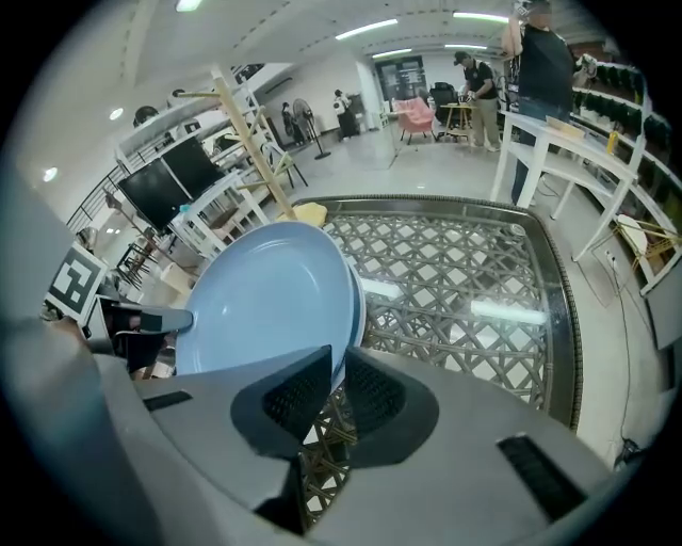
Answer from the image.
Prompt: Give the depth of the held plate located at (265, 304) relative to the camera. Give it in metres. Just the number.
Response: 0.173

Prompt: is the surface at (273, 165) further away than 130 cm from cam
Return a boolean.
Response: true

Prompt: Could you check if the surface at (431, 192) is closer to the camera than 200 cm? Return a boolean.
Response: true

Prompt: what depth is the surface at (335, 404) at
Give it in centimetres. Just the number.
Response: 15.1

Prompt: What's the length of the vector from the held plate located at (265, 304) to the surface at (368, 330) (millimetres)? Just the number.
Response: 129

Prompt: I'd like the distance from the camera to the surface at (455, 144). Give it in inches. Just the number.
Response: 81.9

